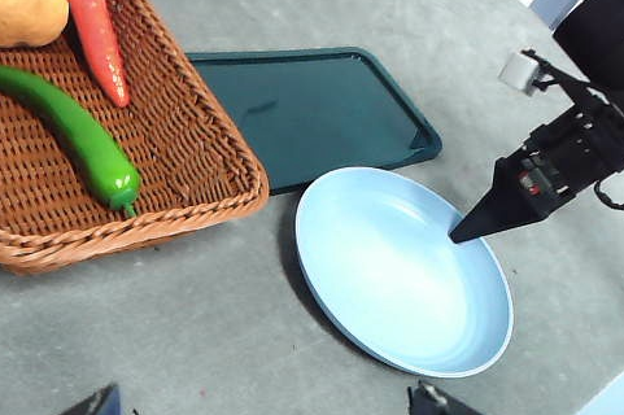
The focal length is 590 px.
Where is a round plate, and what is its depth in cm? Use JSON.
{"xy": [404, 270], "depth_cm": 49.5}
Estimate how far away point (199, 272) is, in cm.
41.1
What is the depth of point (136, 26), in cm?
45.4
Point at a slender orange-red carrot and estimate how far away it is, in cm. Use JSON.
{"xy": [92, 34], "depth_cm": 43.9}
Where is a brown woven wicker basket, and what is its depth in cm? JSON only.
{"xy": [169, 213], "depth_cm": 34.4}
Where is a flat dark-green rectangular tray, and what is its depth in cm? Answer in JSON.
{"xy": [317, 109], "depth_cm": 57.2}
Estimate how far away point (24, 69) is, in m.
0.435
